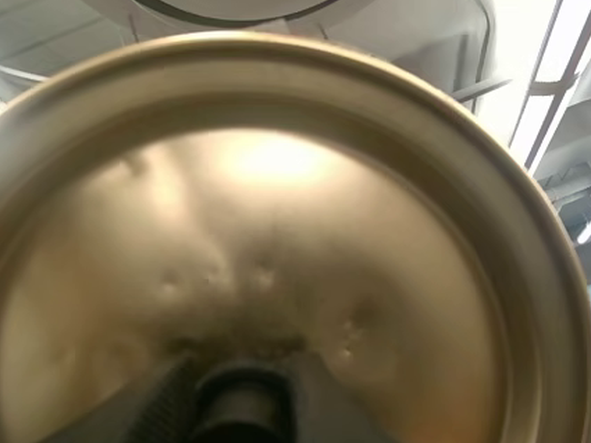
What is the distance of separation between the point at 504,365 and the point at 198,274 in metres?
0.08

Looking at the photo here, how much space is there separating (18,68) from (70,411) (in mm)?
2322

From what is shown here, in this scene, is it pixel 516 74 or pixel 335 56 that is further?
pixel 516 74

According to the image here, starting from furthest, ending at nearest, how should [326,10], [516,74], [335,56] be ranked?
1. [516,74]
2. [326,10]
3. [335,56]

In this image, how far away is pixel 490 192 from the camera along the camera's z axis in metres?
0.12

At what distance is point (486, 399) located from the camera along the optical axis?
13.3cm

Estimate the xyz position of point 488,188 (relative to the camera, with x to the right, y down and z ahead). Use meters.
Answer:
(0.045, -0.008, 0.125)

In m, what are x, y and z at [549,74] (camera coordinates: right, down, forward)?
(0.893, -0.517, 1.903)

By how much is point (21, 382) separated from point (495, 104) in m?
2.27

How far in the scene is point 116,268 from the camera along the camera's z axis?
0.13 m

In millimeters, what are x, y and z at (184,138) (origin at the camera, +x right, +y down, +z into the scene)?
(-26, -19, 129)

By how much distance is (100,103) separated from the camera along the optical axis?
0.407ft

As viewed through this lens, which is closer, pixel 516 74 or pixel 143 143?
pixel 143 143

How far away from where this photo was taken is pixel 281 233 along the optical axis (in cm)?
13.0

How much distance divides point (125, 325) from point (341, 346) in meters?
0.05

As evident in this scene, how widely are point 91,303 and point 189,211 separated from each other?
33mm

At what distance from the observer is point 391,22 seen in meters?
1.81

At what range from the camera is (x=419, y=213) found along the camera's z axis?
0.13 metres

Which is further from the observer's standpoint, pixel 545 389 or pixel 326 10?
pixel 326 10

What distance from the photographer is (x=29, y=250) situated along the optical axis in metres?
0.13

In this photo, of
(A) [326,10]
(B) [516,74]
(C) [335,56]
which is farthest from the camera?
(B) [516,74]

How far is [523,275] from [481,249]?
0.038 ft

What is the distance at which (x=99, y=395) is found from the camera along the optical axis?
0.13 m
